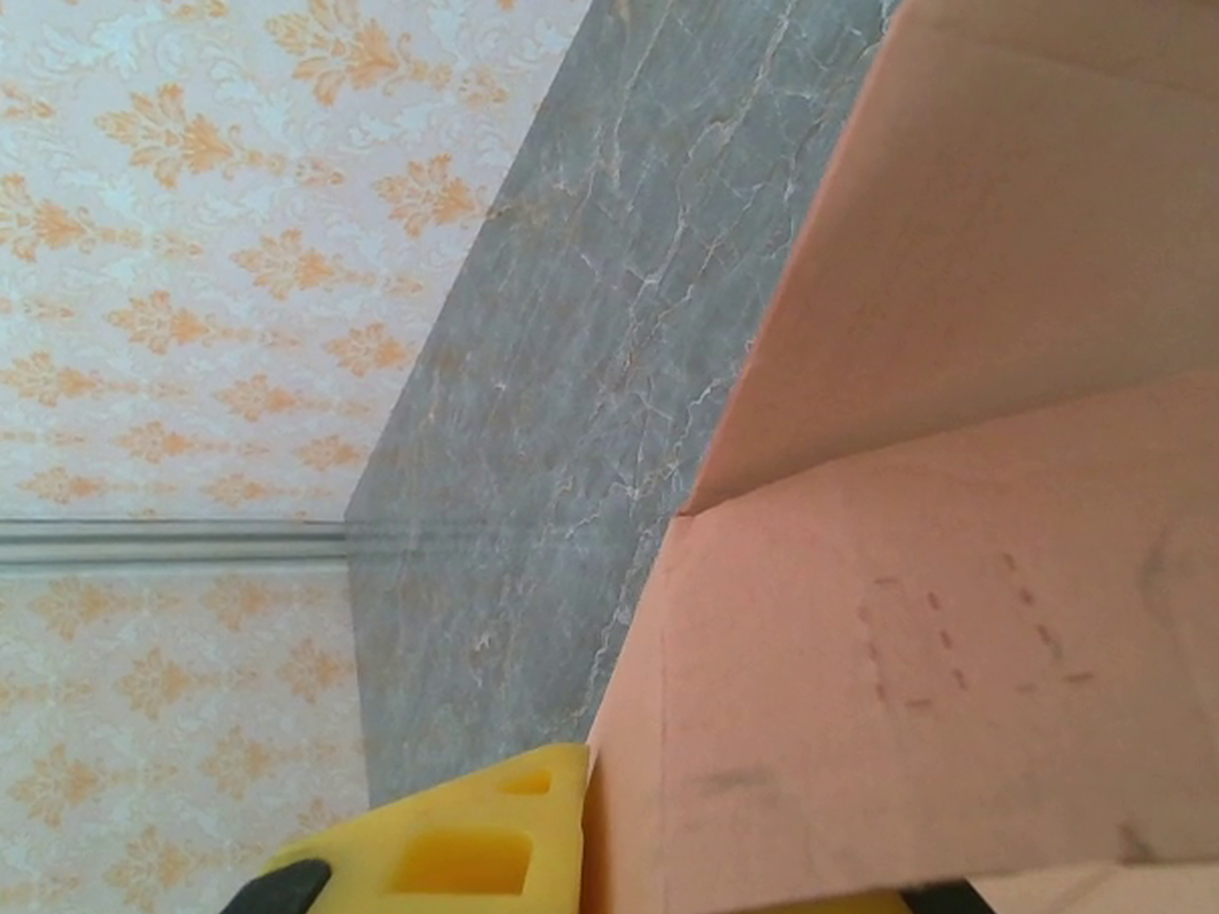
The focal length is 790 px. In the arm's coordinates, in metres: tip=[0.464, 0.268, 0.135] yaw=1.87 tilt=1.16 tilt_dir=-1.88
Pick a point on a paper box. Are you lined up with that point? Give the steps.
Paper box: at (961, 606)
Spot straight below the gripper: (1145, 690)
Error right in the image ≈ 0.041 m (as if seen from straight overhead; perspective puts the point's pixel left of the landing spot)
Error up in the image ≈ 0.022 m
Image right, in the arm's axes = (cos(yaw), sin(yaw)) = (cos(1.87), sin(1.87)) = (-0.295, 0.956)
Image up, in the arm's axes = (-sin(yaw), cos(yaw)) = (-0.956, -0.295)
Move = error right × image right + error up × image up = 0.041 × (-0.295, 0.956) + 0.022 × (-0.956, -0.295) = (-0.033, 0.033) m
Target = tip + move = (0.464, 0.268) + (-0.033, 0.033) = (0.431, 0.301) m
Length of the move = √((-0.033)² + 0.033²) = 0.047 m
Lined up (within 0.02 m)? 0.047 ≥ 0.02, so no
